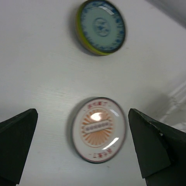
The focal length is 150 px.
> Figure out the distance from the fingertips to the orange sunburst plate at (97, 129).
Roughly 282 mm.
